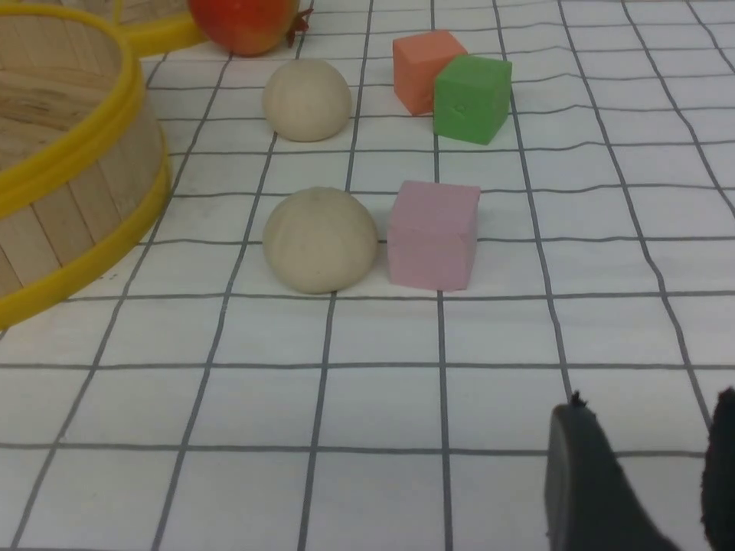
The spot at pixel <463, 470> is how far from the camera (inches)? 10.0 inches.
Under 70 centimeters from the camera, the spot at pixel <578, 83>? Yes.
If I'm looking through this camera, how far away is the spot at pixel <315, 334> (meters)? 0.309 meters.
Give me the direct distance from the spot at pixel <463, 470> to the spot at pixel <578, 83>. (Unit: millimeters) 301 millimeters.
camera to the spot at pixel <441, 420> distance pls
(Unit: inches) 10.7 inches.
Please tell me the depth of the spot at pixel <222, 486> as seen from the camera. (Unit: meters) 0.256 meters.
